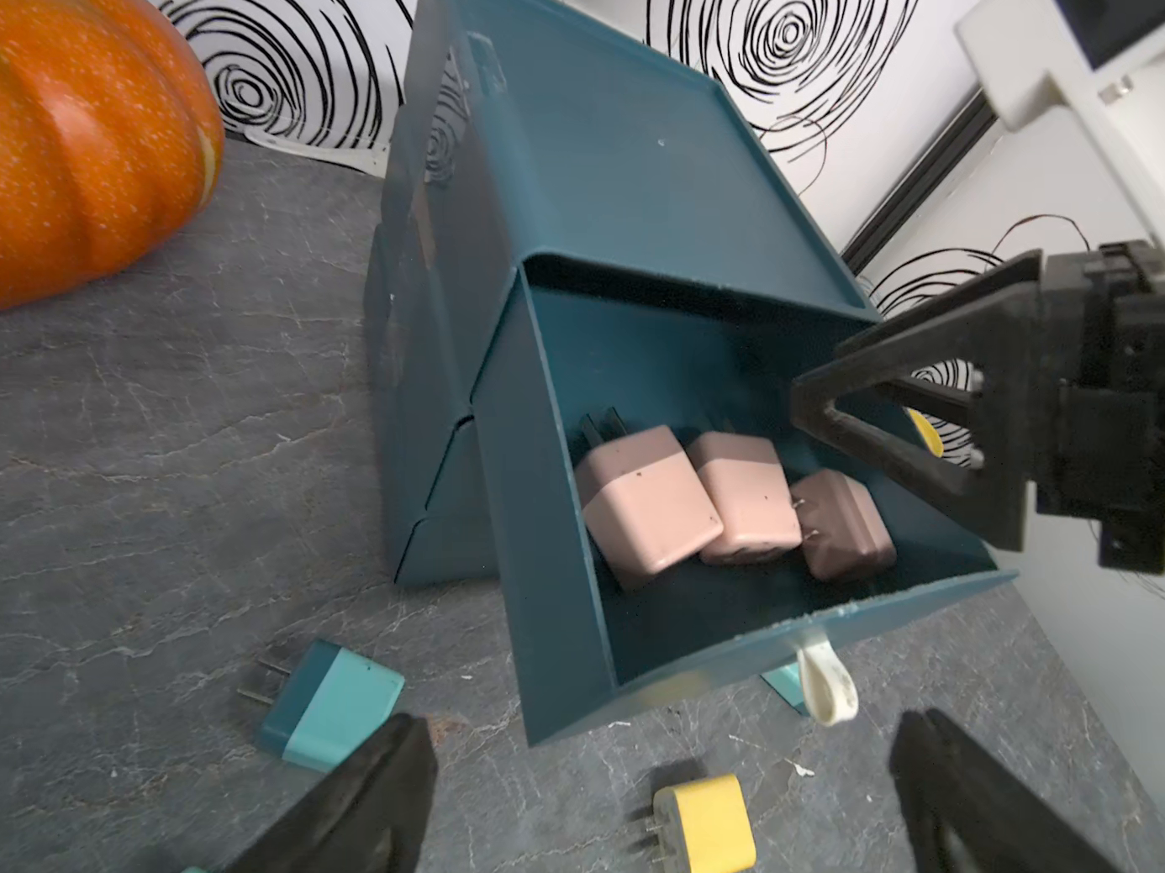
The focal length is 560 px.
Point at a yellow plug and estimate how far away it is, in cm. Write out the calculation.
Position in the image: (704, 832)
Opposite edges: (660, 842), (749, 822)
Size in pixels = sqrt((749 - 660)^2 + (842 - 822)^2) = 91 px
Real size ≈ 4.8 cm
Distance = focal length * real size / size in pixels = 560 * 4.8 / 91 = 29.5 cm
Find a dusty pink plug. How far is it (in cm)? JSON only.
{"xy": [850, 551], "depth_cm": 22.9}
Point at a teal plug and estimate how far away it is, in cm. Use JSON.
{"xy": [340, 691], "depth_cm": 24.8}
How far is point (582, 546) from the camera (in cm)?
13.6
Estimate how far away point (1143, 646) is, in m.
0.60
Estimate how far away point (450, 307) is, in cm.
22.9
